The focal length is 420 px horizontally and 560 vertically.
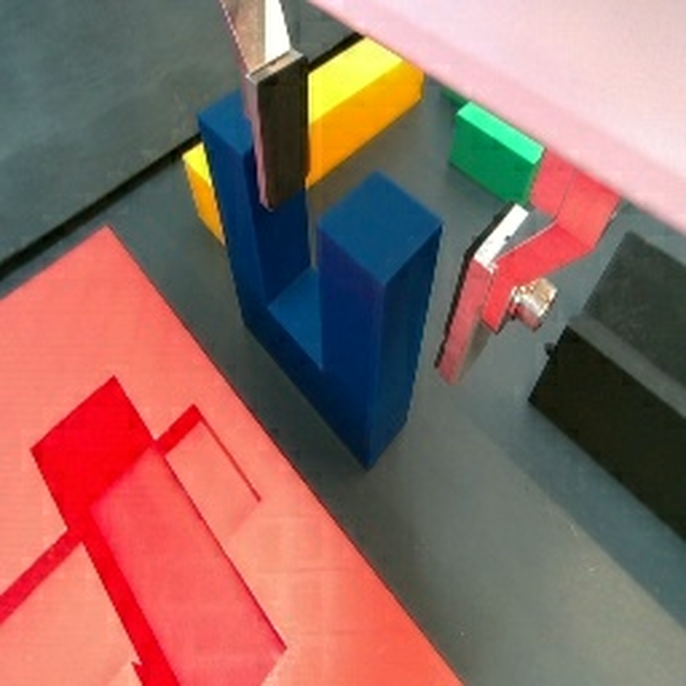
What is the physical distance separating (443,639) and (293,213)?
0.15m

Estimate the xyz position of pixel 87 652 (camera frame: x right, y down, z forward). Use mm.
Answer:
(-78, 73, 131)

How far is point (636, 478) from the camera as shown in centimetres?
19.1

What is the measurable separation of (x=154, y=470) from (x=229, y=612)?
62 mm

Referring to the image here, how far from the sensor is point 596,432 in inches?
7.74

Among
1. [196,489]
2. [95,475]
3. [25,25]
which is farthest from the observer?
[25,25]

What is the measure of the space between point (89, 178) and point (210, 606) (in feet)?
0.77

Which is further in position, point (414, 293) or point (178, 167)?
point (178, 167)

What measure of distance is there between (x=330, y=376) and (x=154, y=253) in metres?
0.16

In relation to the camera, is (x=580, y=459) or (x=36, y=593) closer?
(x=36, y=593)

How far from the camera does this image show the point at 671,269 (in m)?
0.22

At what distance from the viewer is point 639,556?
185 millimetres

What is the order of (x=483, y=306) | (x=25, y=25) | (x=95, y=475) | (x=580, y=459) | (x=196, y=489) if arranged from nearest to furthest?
(x=483, y=306), (x=196, y=489), (x=95, y=475), (x=580, y=459), (x=25, y=25)

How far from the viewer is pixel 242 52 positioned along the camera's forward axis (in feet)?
0.43

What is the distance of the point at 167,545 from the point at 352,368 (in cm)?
10.0

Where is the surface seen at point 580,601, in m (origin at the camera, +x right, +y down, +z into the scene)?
(0.105, 0.082, 0.177)

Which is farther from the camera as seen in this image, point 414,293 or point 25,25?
point 25,25

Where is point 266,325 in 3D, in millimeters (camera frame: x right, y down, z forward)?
(-35, -8, 218)

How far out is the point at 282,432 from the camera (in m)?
0.21

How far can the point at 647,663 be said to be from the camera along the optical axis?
16.7 cm

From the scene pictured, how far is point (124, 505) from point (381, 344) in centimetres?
13.2

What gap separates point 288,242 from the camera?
0.648 ft

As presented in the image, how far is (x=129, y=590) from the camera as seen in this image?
17.2 cm
